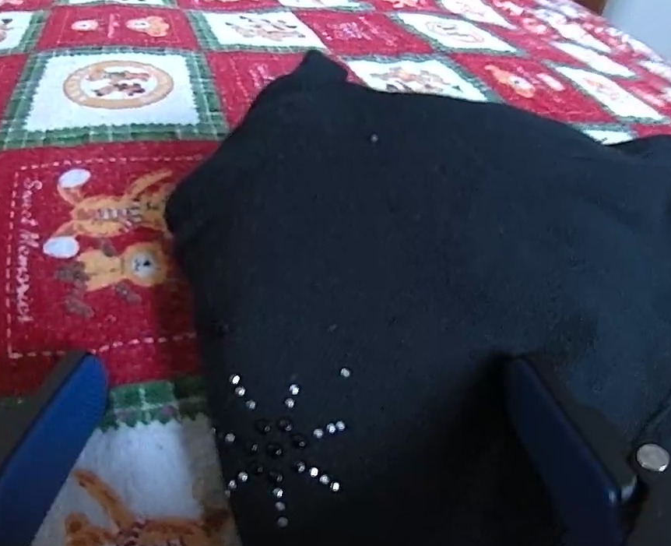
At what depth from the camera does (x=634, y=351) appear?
12.4 cm

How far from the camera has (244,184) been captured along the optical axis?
12.9 cm

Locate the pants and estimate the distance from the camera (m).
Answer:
[473,281], 0.126 m

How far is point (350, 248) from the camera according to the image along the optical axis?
12.4cm

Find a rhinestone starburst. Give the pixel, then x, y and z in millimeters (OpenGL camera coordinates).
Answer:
(286, 437), at (-10, -34, -95)

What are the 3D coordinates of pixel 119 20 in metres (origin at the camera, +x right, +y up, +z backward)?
(-0.127, 0.146, -0.231)

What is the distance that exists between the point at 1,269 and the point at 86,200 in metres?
0.035

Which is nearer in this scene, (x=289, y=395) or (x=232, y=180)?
(x=289, y=395)

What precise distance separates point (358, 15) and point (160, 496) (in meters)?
0.344

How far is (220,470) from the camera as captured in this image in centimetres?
9.3

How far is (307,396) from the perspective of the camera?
0.332 ft

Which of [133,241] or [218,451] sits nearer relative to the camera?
[218,451]

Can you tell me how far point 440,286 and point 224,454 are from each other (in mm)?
68

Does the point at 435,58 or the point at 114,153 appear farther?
the point at 435,58

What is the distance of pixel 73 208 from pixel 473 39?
32.0cm

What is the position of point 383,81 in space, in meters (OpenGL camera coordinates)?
(0.026, 0.101, -0.238)

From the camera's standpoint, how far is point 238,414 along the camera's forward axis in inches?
3.78

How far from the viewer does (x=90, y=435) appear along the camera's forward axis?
8.7 cm

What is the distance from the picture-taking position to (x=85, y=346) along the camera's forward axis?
10.1 centimetres
